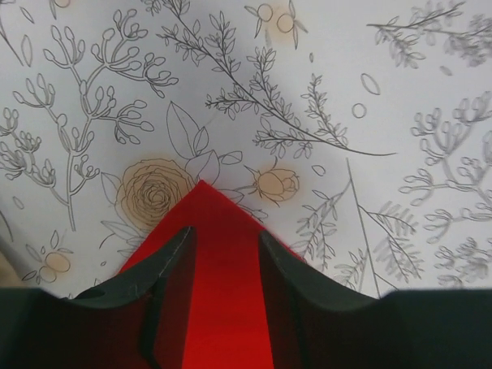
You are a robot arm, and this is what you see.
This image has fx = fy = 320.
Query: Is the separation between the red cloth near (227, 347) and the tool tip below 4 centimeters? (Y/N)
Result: N.
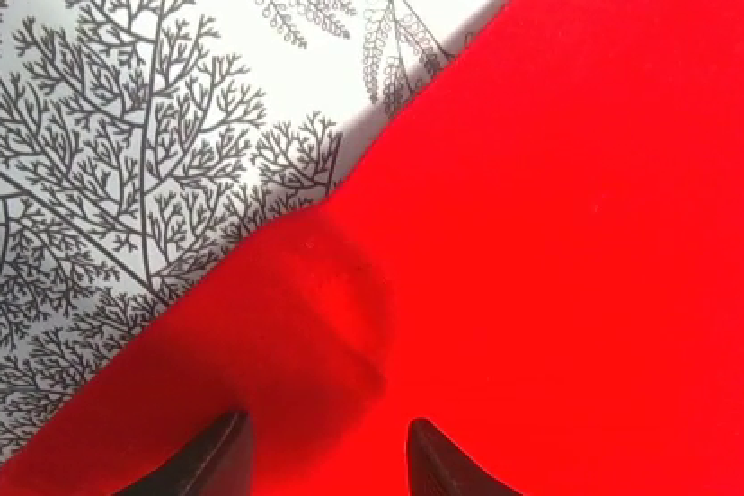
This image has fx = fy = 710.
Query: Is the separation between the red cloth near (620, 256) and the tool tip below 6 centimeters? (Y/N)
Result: N.
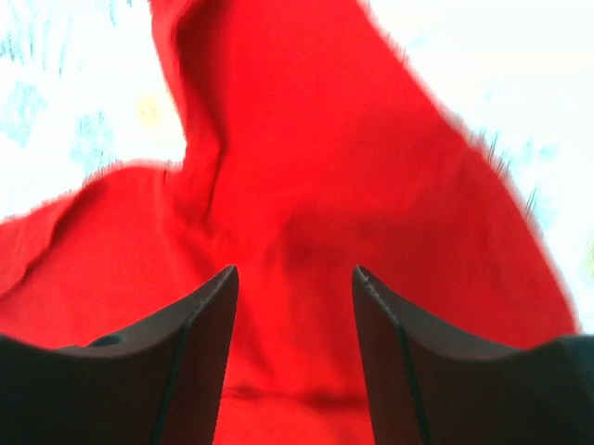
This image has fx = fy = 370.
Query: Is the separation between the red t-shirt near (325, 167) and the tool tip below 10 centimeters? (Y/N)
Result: Y.
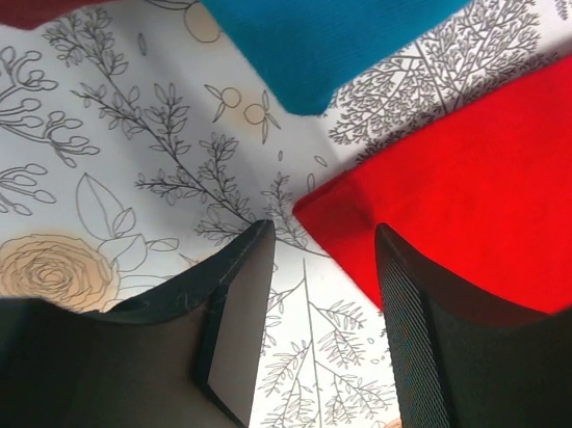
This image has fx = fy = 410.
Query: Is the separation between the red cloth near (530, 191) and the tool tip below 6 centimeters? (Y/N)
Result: N.
